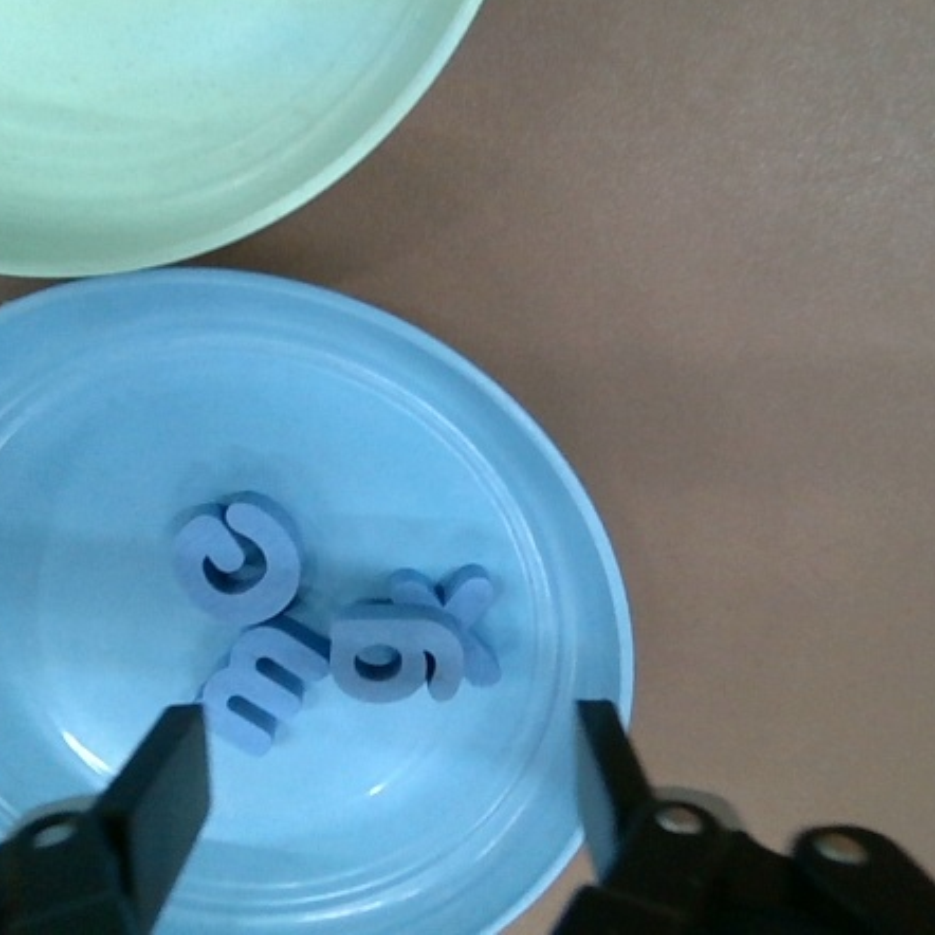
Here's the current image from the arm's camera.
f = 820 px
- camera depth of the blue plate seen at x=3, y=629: 8.4 inches.
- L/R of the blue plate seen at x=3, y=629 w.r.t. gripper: Left.
